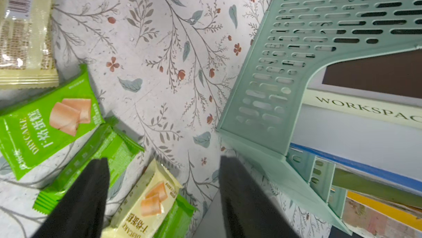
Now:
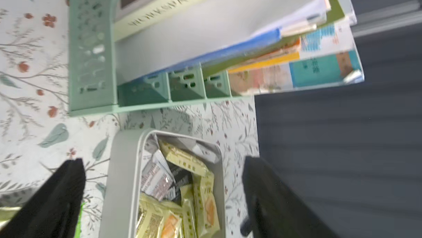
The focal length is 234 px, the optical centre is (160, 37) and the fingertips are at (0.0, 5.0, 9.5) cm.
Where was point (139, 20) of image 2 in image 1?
[331, 101]
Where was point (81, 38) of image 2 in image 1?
[255, 77]
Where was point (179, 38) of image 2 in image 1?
[357, 138]
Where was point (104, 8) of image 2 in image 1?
[300, 71]
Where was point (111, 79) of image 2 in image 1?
[287, 132]
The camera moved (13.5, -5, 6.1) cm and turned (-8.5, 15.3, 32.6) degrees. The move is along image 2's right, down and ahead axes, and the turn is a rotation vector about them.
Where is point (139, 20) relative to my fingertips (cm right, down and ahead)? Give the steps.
In image 1: (331, 101)
Lens distortion: small
Corrected for the turn = (331, 101) rotated by (8.5, -15.3, -32.6) degrees = (249, -11)
Shift in x = 249 - 139 = 110 px
Pixels from centre = 249 - 160 = 89 px
Depth = (focal length · move right - pixels from centre · move ahead) / shift = (234 · 13.5 - 89 · 6.1) / 110 = (3159 - 542.9) / 110 = 2616.1 / 110 = 23.8 cm
Right of the camera = (x - centre x) · depth / focal length = (139 - 160) · 23.8 / 234 = -2.1 cm
Down from the camera = (y - centre y) · depth / focal length = (20 - 37) · 23.8 / 234 = -1.7 cm
From the fingertips = (right, down, depth) - fingertips = (-2.1, -1.7, 23.8) - (0.0, 5.0, 9.5) = (-2.1, -6.7, 14.3) cm
Between the fingers? no
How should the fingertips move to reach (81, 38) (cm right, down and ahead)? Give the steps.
In image 1: (255, 77)
Lens distortion: small
Corrected for the turn = (255, 77) rotated by (8.5, -15.3, -32.6) degrees = (187, 5)
Shift in x = 187 - 81 = 106 px
Pixels from centre = 187 - 160 = 27 px
Depth = (focal length · move right - pixels from centre · move ahead) / shift = (234 · 13.5 - 27 · 6.1) / 106 = (3159 - 164.7) / 106 = 2994.3 / 106 = 28.2 cm
Right of the camera = (x - centre x) · depth / focal length = (81 - 160) · 28.2 / 234 = -9.5 cm
Down from the camera = (y - centre y) · depth / focal length = (38 - 37) · 28.2 / 234 = 0.1 cm
From the fingertips = (right, down, depth) - fingertips = (-9.5, 0.1, 28.2) - (0.0, 5.0, 9.5) = (-9.5, -4.9, 18.7) cm
Between the fingers? no
